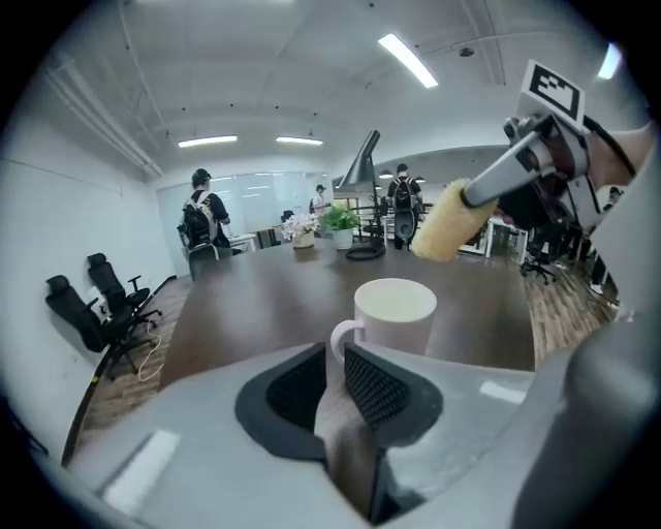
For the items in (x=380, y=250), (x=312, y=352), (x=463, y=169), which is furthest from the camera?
(x=463, y=169)

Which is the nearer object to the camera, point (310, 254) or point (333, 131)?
point (310, 254)

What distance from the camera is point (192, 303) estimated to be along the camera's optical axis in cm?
34.4

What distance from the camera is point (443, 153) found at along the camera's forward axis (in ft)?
7.87

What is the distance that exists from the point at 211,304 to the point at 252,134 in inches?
189.04

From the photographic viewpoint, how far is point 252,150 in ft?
10.74

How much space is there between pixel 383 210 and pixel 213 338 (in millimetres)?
3704

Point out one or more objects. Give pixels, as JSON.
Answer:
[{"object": "cup", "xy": [395, 316]}]

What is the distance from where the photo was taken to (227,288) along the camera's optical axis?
42.3cm

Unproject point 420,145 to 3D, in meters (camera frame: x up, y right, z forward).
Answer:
(2.483, 1.811, 2.469)

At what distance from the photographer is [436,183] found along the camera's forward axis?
318.1cm

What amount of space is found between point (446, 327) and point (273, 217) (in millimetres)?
4519

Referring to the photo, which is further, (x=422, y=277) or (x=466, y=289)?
(x=422, y=277)

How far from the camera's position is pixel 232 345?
21.1 centimetres

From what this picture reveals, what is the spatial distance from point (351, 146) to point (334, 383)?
4.83 metres

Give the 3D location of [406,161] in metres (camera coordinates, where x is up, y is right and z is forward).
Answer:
(2.503, 1.770, 3.123)

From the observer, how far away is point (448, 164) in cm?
269.5

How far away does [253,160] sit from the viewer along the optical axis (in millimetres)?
3398
